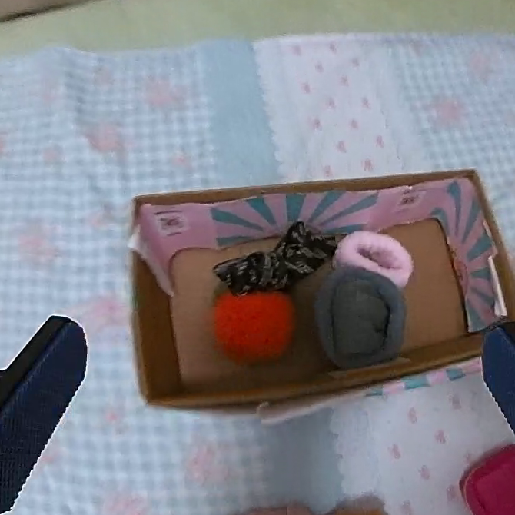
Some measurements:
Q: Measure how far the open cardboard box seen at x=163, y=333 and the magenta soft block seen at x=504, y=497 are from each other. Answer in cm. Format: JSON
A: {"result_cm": 35.3}
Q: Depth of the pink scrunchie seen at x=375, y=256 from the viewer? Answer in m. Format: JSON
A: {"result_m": 0.443}
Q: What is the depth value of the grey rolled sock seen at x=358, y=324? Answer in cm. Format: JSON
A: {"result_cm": 37.7}
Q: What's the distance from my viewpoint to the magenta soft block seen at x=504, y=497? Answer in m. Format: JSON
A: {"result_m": 0.336}
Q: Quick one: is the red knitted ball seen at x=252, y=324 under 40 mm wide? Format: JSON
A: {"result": false}
